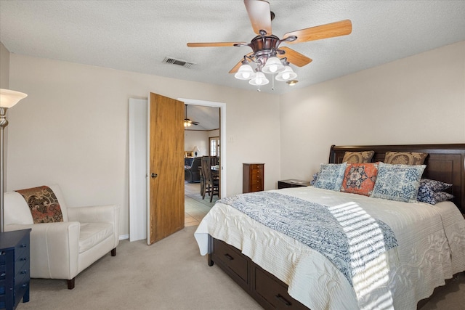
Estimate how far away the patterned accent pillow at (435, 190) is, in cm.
235.4
